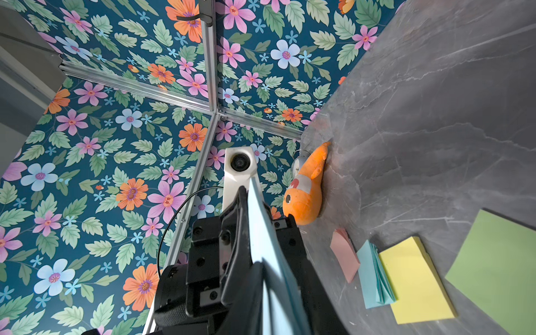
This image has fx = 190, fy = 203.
**Question:** By how much, and which way, is the green page at pixel x=492, y=272 off to the side of the gripper?
(A) 7.6 inches to the left (B) 7.6 inches to the right
**Answer:** (B)

**Question:** What's the gripper-frame vertical offset between the gripper's line and the green page at pixel x=492, y=272?
(A) 2.8 inches up (B) 2.8 inches down
**Answer:** (B)

**Question:** How far away along the pointing direction is the green page at pixel x=492, y=272 from the gripper fingertips?
(A) 0.9 inches (B) 1.9 inches (C) 0.4 inches (D) 0.2 inches
**Answer:** (B)

